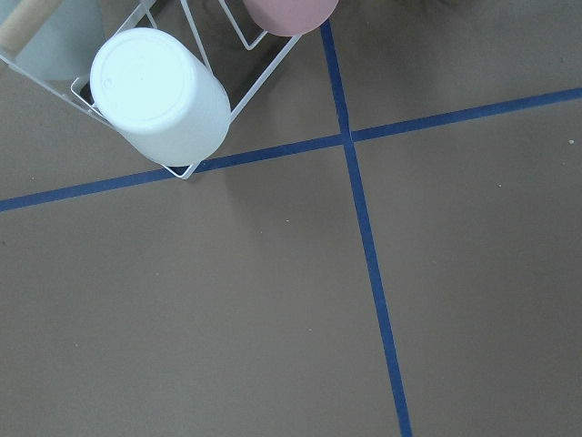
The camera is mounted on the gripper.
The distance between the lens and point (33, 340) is 0.384 m.
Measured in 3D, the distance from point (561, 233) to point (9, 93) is 0.521 m.
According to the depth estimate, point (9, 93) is 0.392 m from the camera.
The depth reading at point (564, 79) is 0.382 m.
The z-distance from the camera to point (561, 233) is 0.377 m.
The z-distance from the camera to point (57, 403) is 0.382 m.
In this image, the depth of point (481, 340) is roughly 0.376 m.
